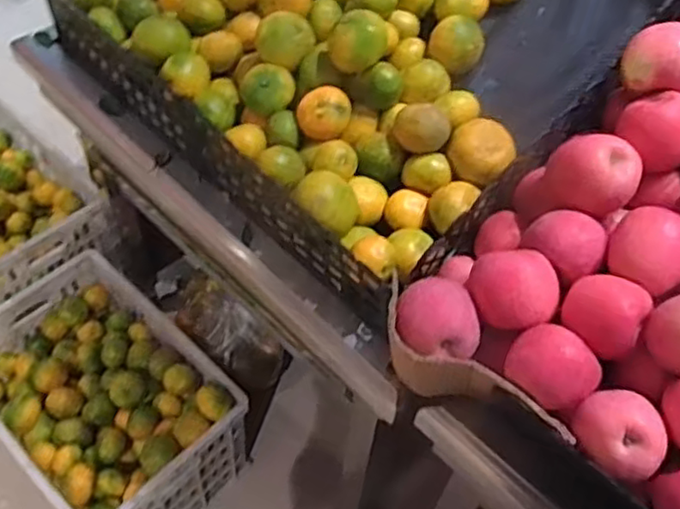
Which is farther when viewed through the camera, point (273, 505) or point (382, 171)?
point (273, 505)

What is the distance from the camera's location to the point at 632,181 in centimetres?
64.4

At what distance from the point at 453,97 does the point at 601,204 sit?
25.3 cm

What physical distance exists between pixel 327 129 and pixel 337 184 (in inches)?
4.11

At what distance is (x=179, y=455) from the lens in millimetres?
1176

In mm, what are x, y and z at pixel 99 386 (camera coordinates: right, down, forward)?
(-491, 269, 1329)

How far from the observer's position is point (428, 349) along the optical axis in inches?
24.97

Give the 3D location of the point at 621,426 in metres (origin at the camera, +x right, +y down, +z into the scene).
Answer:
(0.232, 0.142, 0.567)

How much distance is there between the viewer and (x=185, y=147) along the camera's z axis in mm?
919

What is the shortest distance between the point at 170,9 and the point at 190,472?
2.699 feet

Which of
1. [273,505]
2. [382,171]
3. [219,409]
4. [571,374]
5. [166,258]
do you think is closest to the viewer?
[571,374]

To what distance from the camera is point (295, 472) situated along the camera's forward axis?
1.48 meters

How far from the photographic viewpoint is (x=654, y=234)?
0.62 meters

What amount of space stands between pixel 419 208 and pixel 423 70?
0.582 ft

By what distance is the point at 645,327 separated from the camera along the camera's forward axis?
61.1 centimetres

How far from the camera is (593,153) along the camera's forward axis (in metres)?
0.65

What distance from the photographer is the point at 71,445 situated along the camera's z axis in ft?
4.06

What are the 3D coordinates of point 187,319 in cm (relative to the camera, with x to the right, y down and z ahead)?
(-36.8, 15.7, 157.9)

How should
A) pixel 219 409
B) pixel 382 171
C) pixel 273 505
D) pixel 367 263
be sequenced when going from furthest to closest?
pixel 273 505, pixel 219 409, pixel 382 171, pixel 367 263

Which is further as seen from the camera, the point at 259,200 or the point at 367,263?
the point at 259,200

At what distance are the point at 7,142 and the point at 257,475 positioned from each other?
1085mm

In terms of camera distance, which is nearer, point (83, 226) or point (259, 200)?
point (259, 200)

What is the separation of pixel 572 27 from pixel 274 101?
397 millimetres
